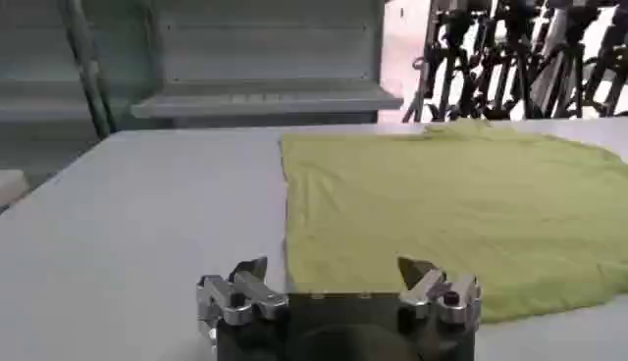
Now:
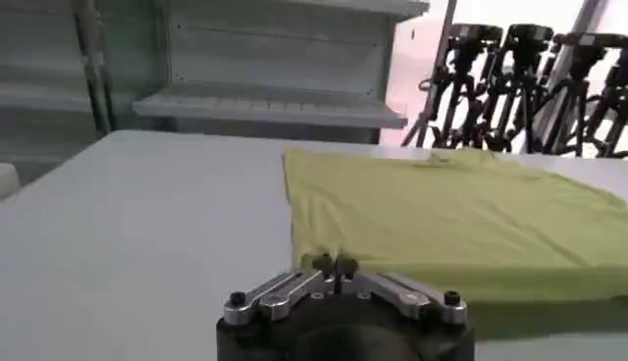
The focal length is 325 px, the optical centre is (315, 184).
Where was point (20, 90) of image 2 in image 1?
[20, 105]
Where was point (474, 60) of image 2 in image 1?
[466, 33]
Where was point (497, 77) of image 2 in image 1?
[490, 48]
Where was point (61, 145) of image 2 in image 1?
[65, 156]
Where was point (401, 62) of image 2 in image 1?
[393, 42]
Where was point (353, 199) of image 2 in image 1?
[352, 176]
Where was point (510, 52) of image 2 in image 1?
[502, 21]
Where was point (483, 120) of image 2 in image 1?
[479, 93]
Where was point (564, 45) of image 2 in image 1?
[557, 9]
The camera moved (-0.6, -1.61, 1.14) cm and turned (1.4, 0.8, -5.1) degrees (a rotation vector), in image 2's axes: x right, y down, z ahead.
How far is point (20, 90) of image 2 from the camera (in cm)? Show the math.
Match in image 1: (20, 105)
Lens distortion: small
With the camera's turn undone = (20, 105) rotated by (-1.4, -0.8, 5.1) degrees = (22, 86)
Parallax in y = 86 − 90 = -4 px, too small to triangulate
Depth ≈ 101.5 cm
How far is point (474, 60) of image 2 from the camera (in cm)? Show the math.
Match in image 1: (466, 33)
Lens distortion: small
With the camera's turn undone = (466, 33) rotated by (-1.4, -0.8, 5.1) degrees = (471, 57)
Parallax in x = 471 − 474 = -3 px, too small to triangulate
Depth ≈ 120.7 cm
